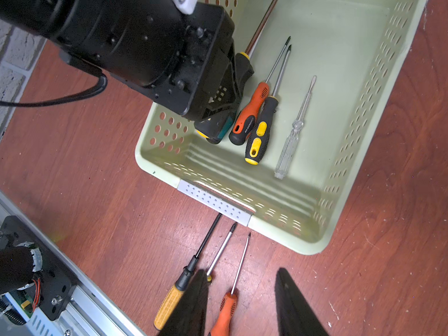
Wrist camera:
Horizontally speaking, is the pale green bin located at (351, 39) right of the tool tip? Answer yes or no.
Yes.

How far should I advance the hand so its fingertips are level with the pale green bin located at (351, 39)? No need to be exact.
Still 23 cm.

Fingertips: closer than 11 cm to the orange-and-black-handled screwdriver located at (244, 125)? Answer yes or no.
No.

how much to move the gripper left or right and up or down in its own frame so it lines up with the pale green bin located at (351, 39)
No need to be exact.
Shift 13 cm to the right and 12 cm up.

